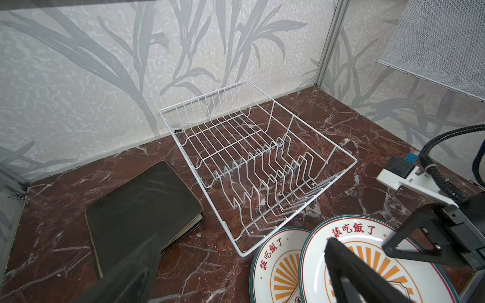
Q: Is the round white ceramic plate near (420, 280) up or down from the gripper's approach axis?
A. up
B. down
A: B
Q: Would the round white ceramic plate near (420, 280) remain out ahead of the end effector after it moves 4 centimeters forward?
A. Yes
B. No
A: A
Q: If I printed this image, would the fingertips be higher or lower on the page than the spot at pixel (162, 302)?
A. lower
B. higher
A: B
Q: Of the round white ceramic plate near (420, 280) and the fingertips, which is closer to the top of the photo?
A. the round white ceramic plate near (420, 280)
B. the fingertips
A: B
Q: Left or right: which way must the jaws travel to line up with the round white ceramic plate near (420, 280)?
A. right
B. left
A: A
